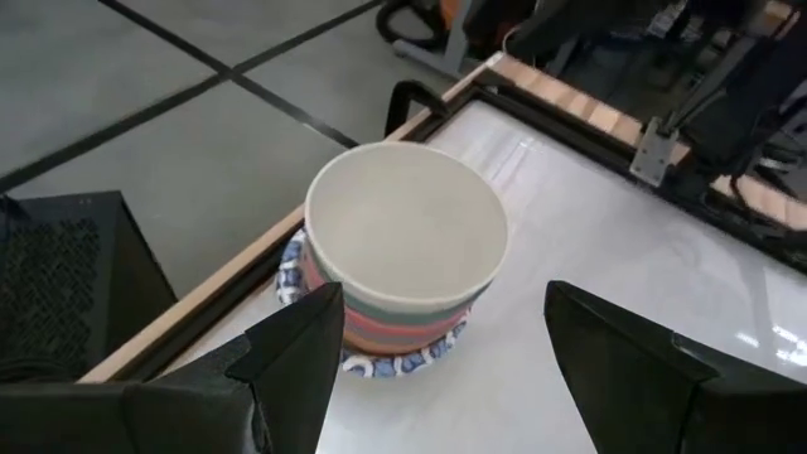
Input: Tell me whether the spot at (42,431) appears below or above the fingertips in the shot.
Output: below
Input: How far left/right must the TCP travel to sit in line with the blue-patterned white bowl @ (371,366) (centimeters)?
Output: 4.1 cm left
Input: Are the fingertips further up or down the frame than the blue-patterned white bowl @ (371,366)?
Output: up
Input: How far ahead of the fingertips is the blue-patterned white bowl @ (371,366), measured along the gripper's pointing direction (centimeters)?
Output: 18.9 cm
